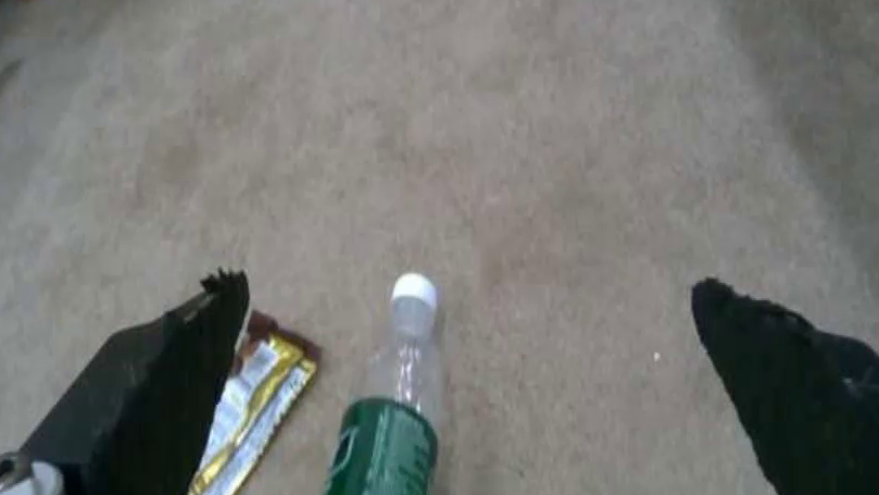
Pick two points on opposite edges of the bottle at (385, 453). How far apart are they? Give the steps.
Real size ≈ 5.4 cm
Edges: (336, 447), (435, 460)
Apparent size = sqrt((435 - 336)^2 + (460 - 447)^2) = 100 px
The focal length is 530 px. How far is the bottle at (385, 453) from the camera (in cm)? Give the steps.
Distance from the camera = focal length * real size / apparent size = 530 * 5.4 / 100 = 28.6 cm
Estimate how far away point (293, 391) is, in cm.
37.8
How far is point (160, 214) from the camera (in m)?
0.538
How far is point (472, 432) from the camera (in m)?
0.337
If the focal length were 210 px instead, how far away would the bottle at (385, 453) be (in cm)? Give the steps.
Distance from the camera = focal length * real size / apparent size = 210 * 5.4 / 100 = 11.3 cm
